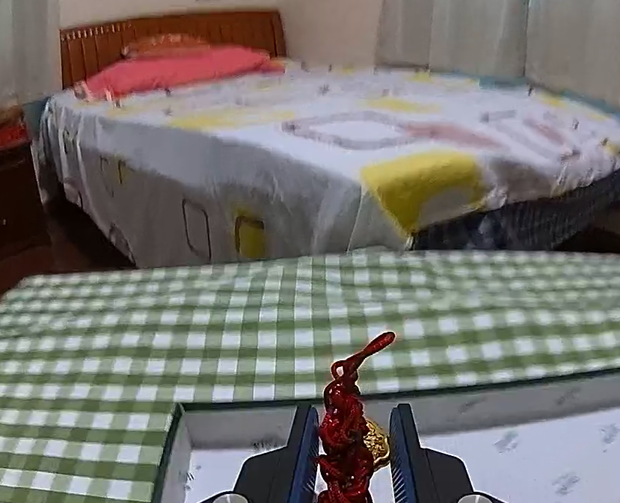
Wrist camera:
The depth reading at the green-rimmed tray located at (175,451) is 22.8 centimeters.
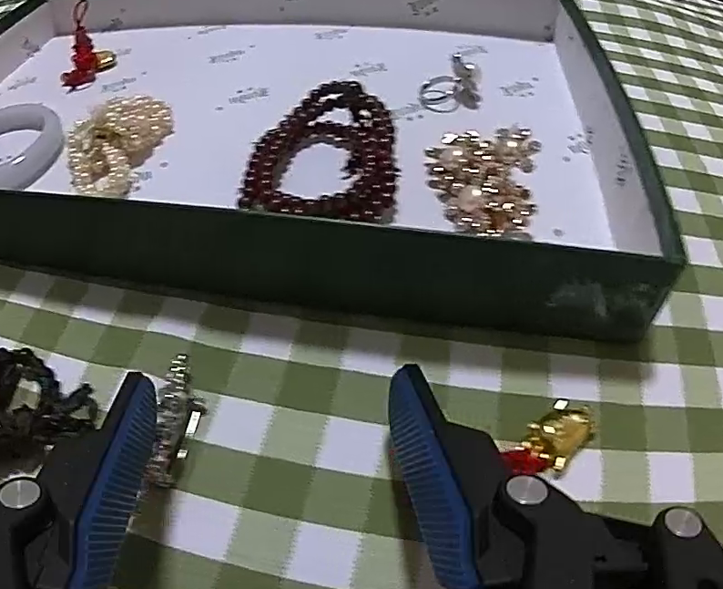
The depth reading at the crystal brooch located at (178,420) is 13.1 centimeters.
